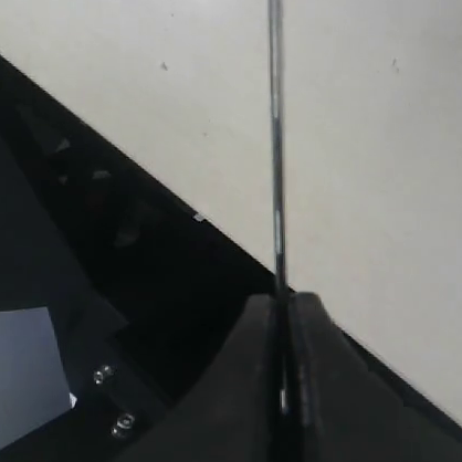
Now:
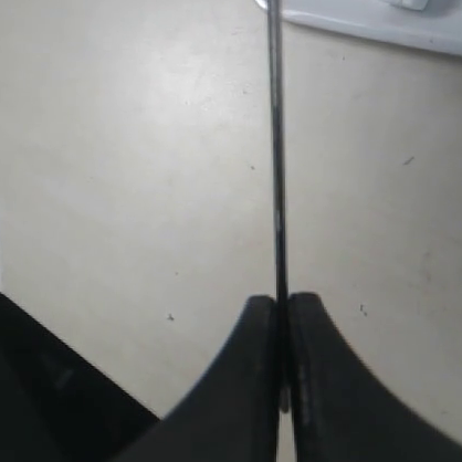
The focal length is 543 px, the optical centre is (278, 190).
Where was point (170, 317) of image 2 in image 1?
[163, 66]
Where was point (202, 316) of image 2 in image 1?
[202, 66]
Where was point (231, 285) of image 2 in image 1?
[239, 31]
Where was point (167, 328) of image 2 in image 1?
[160, 79]
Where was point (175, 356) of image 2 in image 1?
[168, 110]
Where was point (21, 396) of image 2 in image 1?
[0, 147]
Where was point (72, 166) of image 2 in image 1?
out of view
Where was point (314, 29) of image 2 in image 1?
out of view
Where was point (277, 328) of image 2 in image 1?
on the gripper
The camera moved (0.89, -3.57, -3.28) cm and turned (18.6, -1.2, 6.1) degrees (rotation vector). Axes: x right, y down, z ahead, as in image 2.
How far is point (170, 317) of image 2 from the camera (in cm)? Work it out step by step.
Same point in image 1: (163, 66)
Lens distortion: small
Without the rotation = (163, 66) rotated by (-18.6, 1.2, -6.1) degrees = (174, 256)
Shift in y = 256 − 317 = -61 px
Pixels from centre = 256 − 190 = 66 px
Depth = (focal length × move down − pixels from centre × move ahead) ÷ shift = (543 × (-3.57) − 66 × (-3.28)) ÷ (-61) = (-1938.51 − (-216.48)) ÷ (-61) = -1722.03 ÷ (-61) = 28.2 cm
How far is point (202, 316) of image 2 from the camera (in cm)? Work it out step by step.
Same point in image 1: (202, 66)
Lens distortion: small
Without the rotation = (202, 66) rotated by (-18.6, 1.2, -6.1) degrees = (212, 252)
Shift in y = 252 − 316 = -64 px
Pixels from centre = 252 − 190 = 62 px
Depth = (focal length × move down − pixels from centre × move ahead) ÷ shift = (543 × (-3.57) − 62 × (-3.28)) ÷ (-64) = (-1938.51 − (-203.36)) ÷ (-64) = -1735.15 ÷ (-64) = 27.1 cm
